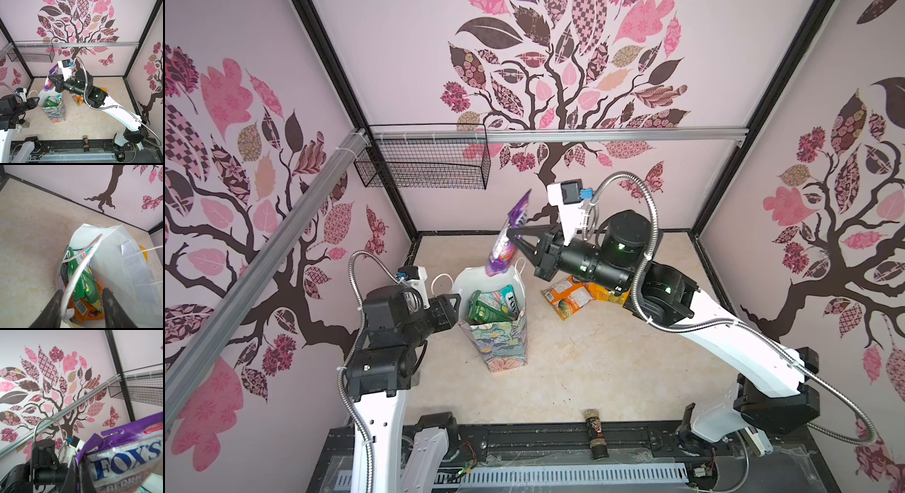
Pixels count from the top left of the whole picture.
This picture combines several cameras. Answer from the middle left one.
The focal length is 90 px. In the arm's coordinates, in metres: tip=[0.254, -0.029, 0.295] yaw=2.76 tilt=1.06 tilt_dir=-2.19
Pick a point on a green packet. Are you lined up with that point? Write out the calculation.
Green packet: pixel (86, 282)
Going straight down, the gripper lands at: (50, 300)
Offset right in the picture ≈ 0.058 m
Offset up in the picture ≈ 0.033 m
Picture right, in the arm's axes = (cos(yaw), sin(yaw)) = (cos(2.76), sin(2.76)) = (-0.928, 0.372)
Picture up, in the arm's axes = (-sin(yaw), cos(yaw)) = (-0.372, -0.928)
Move = offset right * picture right + offset up * picture up = 0.058 * (-0.928, 0.372) + 0.033 * (-0.372, -0.928) = (-0.066, -0.009) m
Goal = tip + move = (0.254, -0.029) + (-0.066, -0.009) = (0.188, -0.038) m
Length of the move = sqrt((-0.066)^2 + (-0.009)^2) = 0.067 m
Lined up (within 0.02 m)? 0.067 >= 0.02, so no
